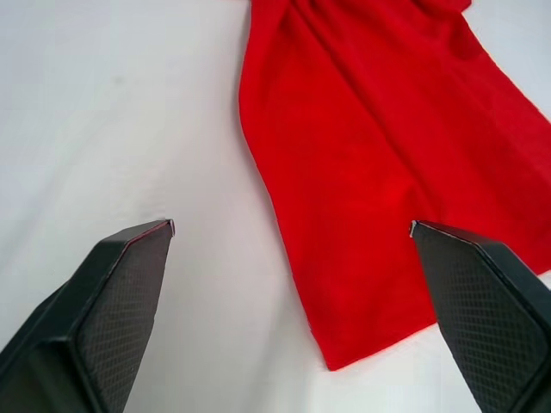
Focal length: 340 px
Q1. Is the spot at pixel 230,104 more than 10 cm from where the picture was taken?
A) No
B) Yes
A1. B

